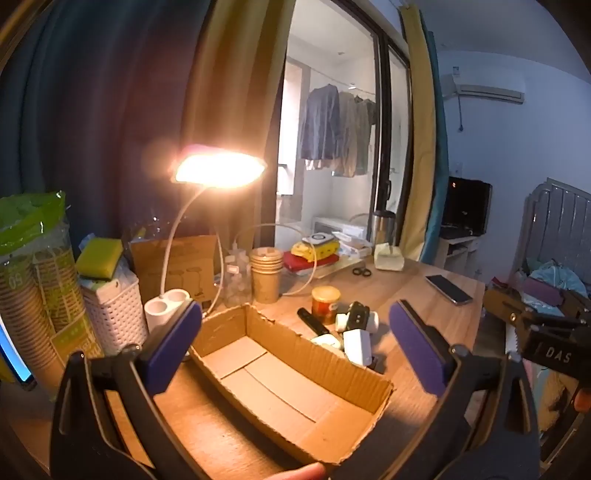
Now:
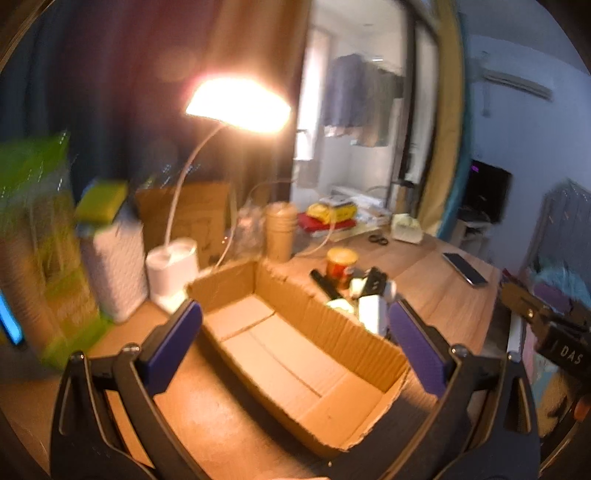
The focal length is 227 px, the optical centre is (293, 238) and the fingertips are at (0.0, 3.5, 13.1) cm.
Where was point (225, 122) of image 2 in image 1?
[209, 185]
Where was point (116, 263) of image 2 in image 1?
[117, 311]
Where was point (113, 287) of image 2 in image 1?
[115, 333]
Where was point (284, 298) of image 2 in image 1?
[274, 338]
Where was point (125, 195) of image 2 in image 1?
[121, 250]
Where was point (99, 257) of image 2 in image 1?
[101, 307]
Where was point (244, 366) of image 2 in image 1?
[243, 400]
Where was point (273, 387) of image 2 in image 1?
[271, 417]
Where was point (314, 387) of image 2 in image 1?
[308, 414]
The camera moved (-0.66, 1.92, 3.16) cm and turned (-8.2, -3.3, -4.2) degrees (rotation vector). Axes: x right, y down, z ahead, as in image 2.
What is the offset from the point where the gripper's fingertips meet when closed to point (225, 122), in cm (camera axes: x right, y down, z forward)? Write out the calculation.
In image 1: (209, 185)
Lens distortion: too large to triangulate
Depth by eye: about 22.4 cm
Right of the camera: about -7.6 cm
Down from the camera: about -13.0 cm
Offset = (right, down, depth) - fingertips = (-7.6, -13.0, 22.4) - (0.0, 3.5, 13.1) = (-7.6, -16.5, 9.3) cm
Between the fingers? no
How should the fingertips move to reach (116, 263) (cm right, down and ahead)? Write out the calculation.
In image 1: (117, 311)
Lens distortion: too large to triangulate
Depth by eye: about 23.0 cm
Right of the camera: about -23.3 cm
Down from the camera: about 3.3 cm
Offset = (right, down, depth) - fingertips = (-23.3, 3.3, 23.0) - (0.0, 3.5, 13.1) = (-23.3, -0.2, 9.9) cm
Between the fingers? no
